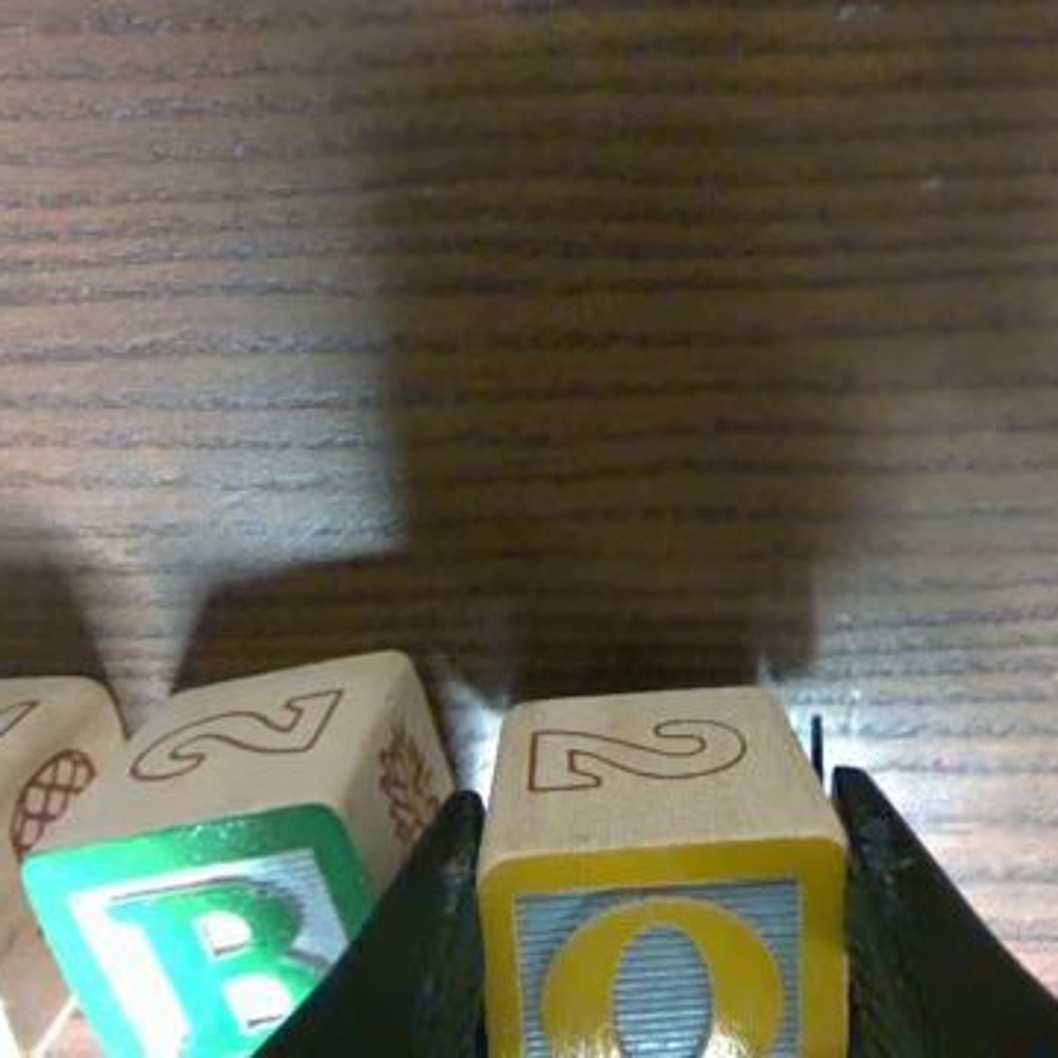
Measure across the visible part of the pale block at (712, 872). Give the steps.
Actual size ≈ 2.9 cm
Opposite edges: (480, 872), (844, 872)
Apparent size = 844 − 480 = 364 px
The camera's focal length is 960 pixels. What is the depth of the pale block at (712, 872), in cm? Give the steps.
Depth = focal length × actual size ÷ apparent size = 960 × 2.9 ÷ 364 = 7.6 cm
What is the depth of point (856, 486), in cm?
10.5
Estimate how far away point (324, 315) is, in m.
0.10
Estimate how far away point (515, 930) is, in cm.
7.5
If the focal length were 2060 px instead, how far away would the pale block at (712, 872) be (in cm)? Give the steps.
Depth = focal length × actual size ÷ apparent size = 2060 × 2.9 ÷ 364 = 16.4 cm
